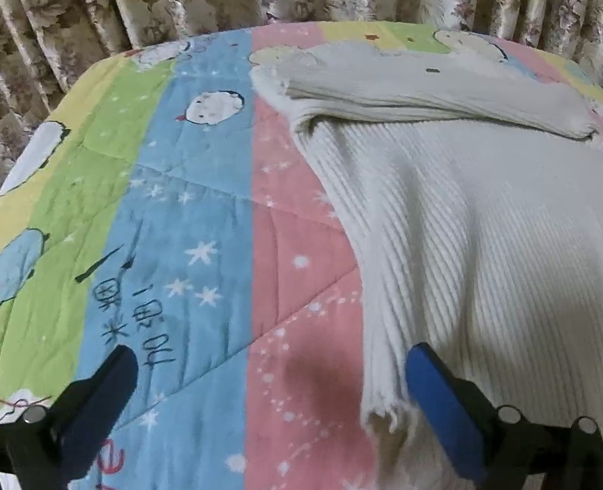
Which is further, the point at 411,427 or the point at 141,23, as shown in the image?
the point at 141,23

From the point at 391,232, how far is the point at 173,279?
135 mm

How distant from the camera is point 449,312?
5.78 inches

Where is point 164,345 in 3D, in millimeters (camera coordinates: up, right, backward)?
(-58, -78, -170)

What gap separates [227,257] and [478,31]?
87.2 cm

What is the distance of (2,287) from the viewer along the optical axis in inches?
7.59

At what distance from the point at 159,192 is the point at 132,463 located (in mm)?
199

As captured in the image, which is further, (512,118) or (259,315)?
(512,118)

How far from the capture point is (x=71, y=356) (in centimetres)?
16.3

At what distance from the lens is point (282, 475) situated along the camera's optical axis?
12.8 cm

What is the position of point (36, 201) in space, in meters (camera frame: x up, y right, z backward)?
(0.046, -0.268, -0.252)

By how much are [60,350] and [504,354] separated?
272 mm

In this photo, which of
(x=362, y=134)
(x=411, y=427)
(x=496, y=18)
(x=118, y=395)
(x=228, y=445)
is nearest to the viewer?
(x=118, y=395)

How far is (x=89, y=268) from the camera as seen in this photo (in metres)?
0.20

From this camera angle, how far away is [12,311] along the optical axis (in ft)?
0.59

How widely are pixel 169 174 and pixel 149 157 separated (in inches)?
1.64

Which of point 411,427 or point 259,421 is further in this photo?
point 259,421

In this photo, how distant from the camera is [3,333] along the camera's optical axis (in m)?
0.17

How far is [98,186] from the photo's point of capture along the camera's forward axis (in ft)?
0.84

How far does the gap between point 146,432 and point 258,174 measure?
0.20 metres

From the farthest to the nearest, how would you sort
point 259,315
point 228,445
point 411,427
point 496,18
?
point 496,18
point 259,315
point 228,445
point 411,427

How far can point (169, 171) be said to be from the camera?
0.26 m

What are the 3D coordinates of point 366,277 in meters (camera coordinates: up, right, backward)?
(-0.017, 0.035, -0.172)
